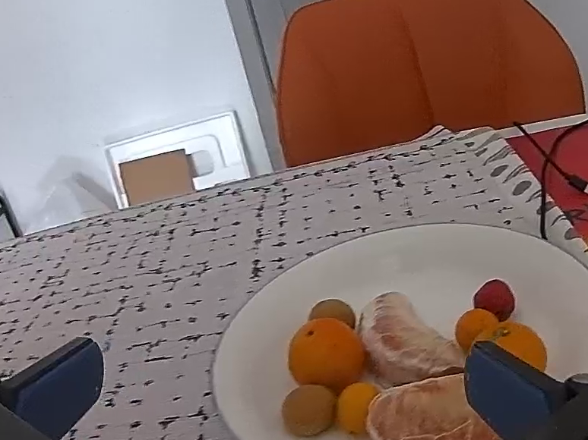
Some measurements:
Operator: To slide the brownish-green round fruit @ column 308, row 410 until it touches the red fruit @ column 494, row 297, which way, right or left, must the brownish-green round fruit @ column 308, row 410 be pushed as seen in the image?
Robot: right
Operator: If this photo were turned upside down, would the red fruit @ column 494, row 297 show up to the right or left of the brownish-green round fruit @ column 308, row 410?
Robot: left
